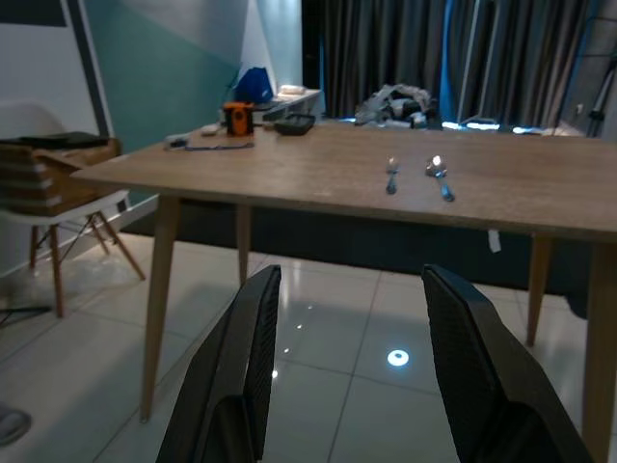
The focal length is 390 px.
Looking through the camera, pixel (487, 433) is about 7.2 centimetres away.
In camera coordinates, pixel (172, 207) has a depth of 84.3 centimetres.
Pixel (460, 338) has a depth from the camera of 8.3 centimetres.
